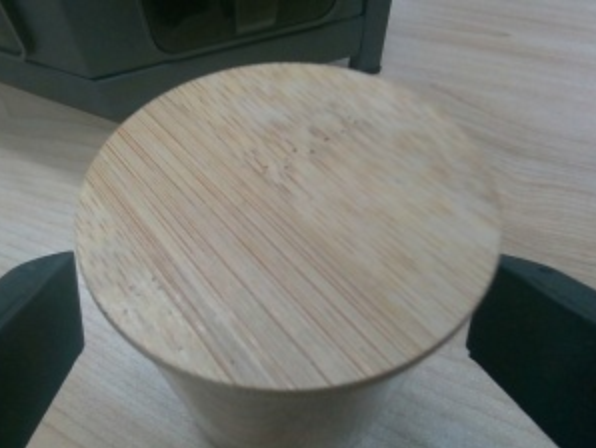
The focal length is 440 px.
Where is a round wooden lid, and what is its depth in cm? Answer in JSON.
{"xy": [287, 215], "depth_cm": 6.8}
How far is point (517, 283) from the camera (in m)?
0.079
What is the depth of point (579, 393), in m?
0.068
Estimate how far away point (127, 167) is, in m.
0.077
